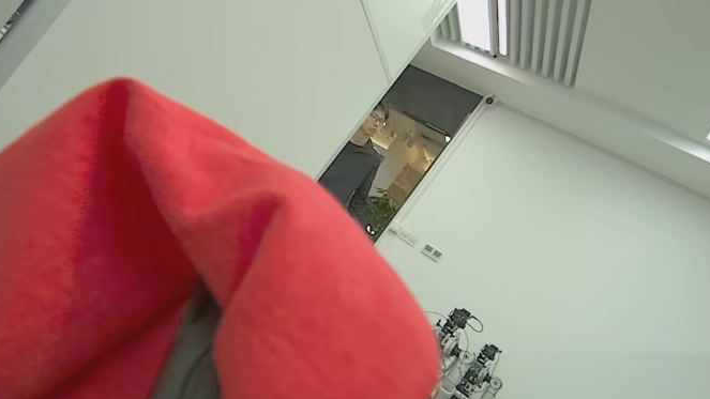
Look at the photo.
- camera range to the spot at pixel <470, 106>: 535 cm.
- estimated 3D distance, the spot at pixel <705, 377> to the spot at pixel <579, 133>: 205 cm.
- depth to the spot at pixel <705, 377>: 414 cm.
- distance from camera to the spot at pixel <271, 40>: 114 cm.
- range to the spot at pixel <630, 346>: 430 cm.
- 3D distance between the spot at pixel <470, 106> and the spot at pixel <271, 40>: 443 cm.
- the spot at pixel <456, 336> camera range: 333 cm.
